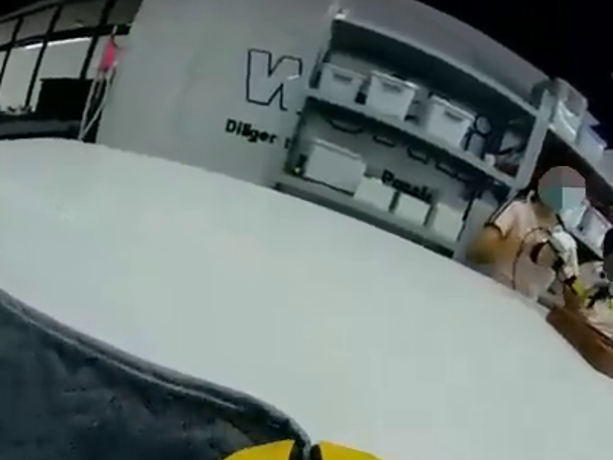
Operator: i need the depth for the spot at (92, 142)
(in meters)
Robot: Roughly 2.342 m from the viewpoint.
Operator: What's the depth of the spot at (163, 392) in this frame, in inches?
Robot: The camera is 4.7 in from the spot at (163, 392).
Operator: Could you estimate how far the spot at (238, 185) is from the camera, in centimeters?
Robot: Depth: 76.6 cm.
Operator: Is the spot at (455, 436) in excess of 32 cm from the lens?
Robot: No
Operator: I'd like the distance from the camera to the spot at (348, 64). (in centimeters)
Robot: Roughly 229.8 cm.
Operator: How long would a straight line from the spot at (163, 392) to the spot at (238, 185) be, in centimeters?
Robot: Approximately 67.8 cm.
